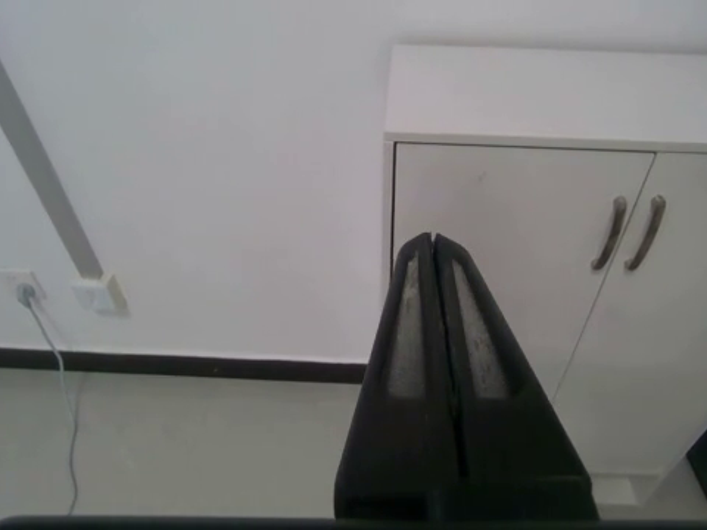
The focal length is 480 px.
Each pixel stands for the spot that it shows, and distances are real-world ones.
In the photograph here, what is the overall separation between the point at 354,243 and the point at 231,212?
20.3 centimetres

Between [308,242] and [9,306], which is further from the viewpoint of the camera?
[9,306]

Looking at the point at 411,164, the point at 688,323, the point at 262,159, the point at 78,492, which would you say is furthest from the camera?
the point at 78,492

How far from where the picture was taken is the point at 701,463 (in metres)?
0.840

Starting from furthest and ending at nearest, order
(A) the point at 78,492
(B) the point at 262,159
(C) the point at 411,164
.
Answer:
1. (A) the point at 78,492
2. (B) the point at 262,159
3. (C) the point at 411,164

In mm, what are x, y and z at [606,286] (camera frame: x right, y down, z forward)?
(272, 23, 499)

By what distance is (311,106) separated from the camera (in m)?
0.673

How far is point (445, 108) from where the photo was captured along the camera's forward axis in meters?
0.438

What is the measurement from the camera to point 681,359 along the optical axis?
22.17 inches

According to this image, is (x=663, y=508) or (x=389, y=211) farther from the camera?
(x=663, y=508)

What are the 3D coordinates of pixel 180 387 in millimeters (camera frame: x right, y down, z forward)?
(-368, 263, 1060)

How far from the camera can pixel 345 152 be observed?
0.711 metres

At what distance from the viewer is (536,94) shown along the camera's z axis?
46.6cm

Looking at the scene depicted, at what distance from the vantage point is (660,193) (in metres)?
0.422

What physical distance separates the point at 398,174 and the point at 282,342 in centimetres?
64.6

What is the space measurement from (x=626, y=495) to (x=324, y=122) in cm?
85.0

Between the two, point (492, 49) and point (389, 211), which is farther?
point (492, 49)

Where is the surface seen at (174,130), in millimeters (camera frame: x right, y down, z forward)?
(-254, -193, 714)

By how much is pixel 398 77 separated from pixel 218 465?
789mm

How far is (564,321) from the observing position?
541 mm

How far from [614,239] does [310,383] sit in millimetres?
753

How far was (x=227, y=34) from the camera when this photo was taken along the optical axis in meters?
0.623

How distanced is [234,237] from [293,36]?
346 mm
